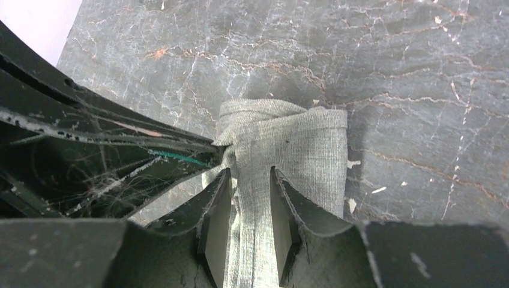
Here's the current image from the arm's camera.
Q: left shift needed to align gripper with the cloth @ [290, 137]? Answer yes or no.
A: No.
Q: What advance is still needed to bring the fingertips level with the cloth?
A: About 17 millimeters.
